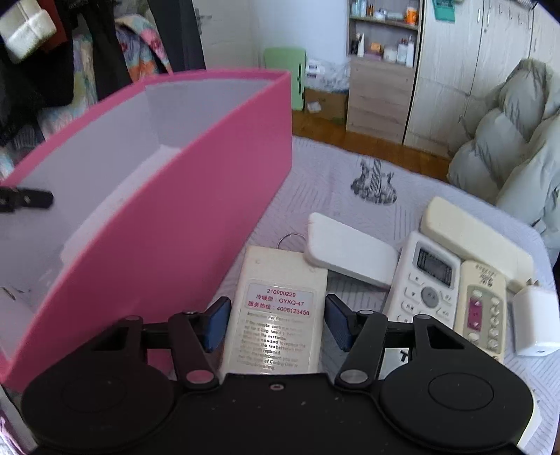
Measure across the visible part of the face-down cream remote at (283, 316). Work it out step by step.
Physical size ≈ 4.7 cm
Endpoints: (232, 310), (322, 322)
Apparent size = √((322 - 232)² + (322 - 310)²) = 91 px
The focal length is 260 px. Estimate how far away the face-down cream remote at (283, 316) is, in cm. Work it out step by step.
Depth = focal length × physical size / apparent size = 260 × 4.7 / 91 = 13.4 cm
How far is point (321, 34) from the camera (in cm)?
150.5
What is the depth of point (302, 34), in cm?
156.3
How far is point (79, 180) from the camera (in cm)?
21.8
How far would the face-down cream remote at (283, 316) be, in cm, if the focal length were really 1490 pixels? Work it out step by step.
Depth = focal length × physical size / apparent size = 1490 × 4.7 / 91 = 77.0 cm
